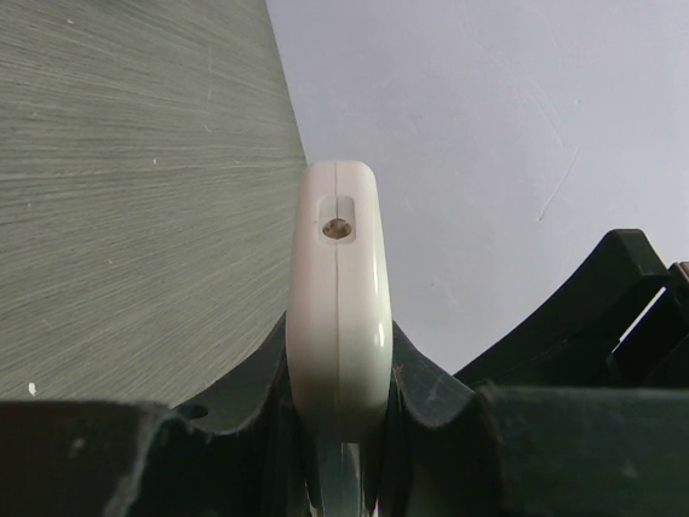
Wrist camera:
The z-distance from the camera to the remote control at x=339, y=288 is 7.5cm.
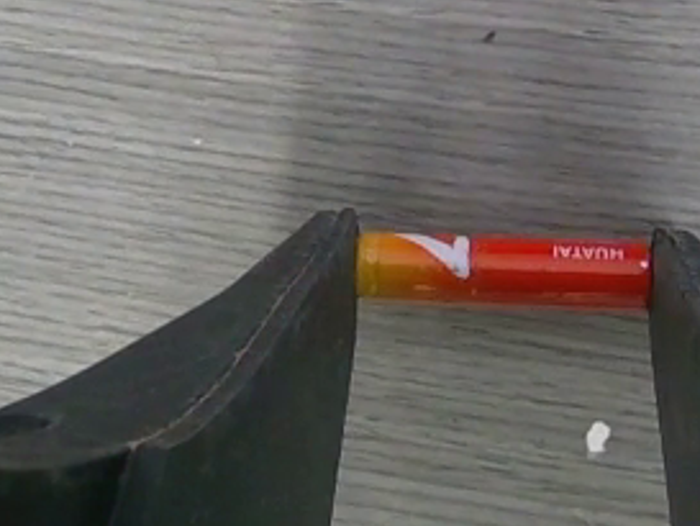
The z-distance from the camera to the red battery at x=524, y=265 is 14.1cm.
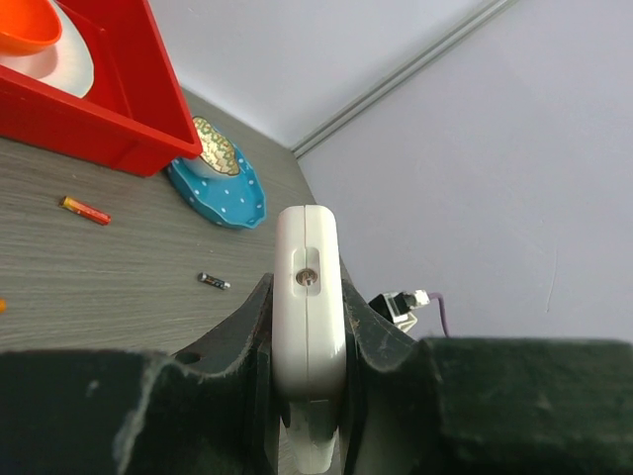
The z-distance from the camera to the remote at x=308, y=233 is 10.0cm.
